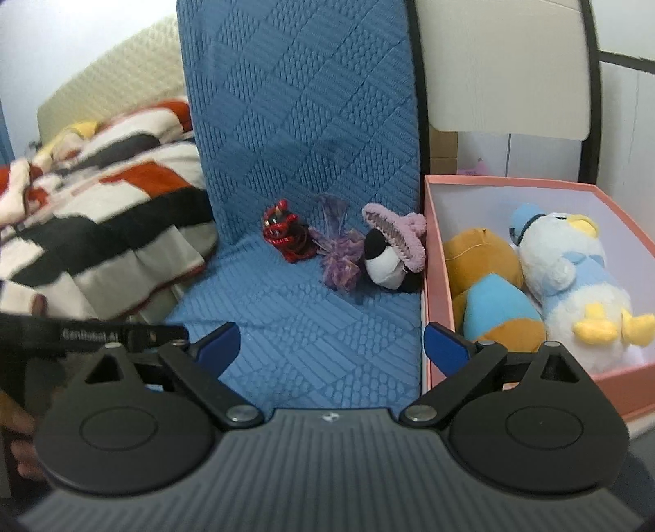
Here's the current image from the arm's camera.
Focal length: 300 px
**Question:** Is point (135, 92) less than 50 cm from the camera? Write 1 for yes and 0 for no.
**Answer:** 0

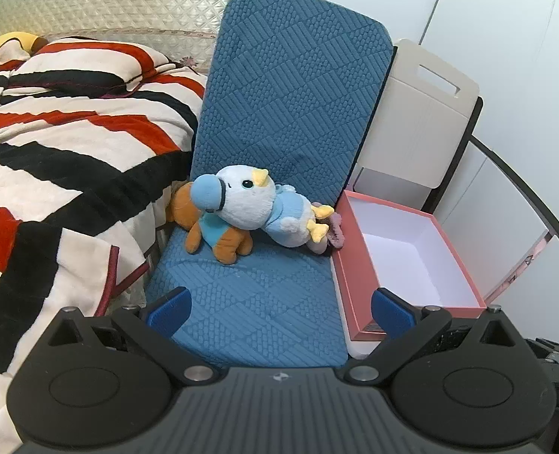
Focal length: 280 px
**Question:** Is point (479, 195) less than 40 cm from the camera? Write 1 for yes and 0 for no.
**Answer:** 0

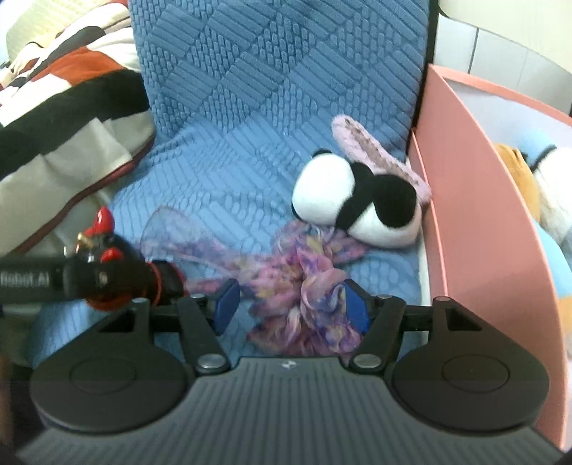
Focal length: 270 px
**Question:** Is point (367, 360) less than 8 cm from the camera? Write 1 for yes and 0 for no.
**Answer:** 1

